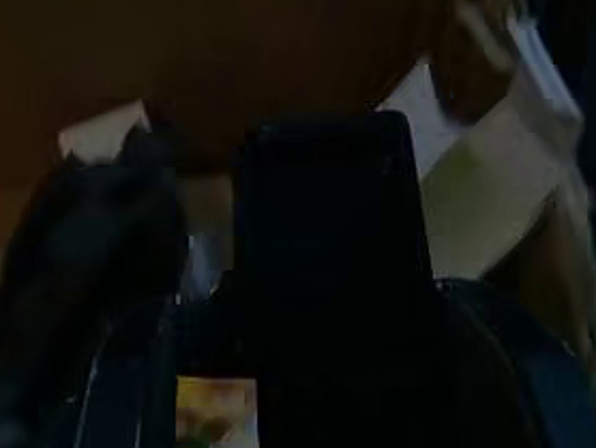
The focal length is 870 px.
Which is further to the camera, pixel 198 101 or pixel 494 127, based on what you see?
pixel 198 101

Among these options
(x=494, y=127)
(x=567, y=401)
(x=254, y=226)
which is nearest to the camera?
(x=567, y=401)

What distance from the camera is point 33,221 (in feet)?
1.085

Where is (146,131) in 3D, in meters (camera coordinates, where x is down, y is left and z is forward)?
(-0.041, 0.067, 0.383)

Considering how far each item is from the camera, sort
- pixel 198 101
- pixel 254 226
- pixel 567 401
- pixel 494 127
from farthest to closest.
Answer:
pixel 198 101
pixel 494 127
pixel 254 226
pixel 567 401

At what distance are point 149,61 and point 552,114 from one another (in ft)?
0.753

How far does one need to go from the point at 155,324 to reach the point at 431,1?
336mm

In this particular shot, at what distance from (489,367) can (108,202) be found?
0.820ft

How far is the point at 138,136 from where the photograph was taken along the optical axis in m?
0.380

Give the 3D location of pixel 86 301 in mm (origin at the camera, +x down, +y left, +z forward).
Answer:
(28, 78, 323)

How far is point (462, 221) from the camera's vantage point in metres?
0.309

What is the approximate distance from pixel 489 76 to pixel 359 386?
23.4 cm

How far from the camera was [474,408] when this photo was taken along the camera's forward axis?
0.093 m

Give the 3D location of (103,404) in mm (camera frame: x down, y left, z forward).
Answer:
(17, 18, 82)

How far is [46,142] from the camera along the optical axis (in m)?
0.493

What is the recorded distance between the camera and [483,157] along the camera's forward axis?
302 mm

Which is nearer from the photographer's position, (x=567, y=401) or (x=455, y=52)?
(x=567, y=401)

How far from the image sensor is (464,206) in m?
0.307

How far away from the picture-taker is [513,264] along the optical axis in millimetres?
305

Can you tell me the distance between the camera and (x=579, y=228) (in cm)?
28.7

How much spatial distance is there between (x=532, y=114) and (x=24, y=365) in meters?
0.195

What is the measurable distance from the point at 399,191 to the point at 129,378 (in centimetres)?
4.4
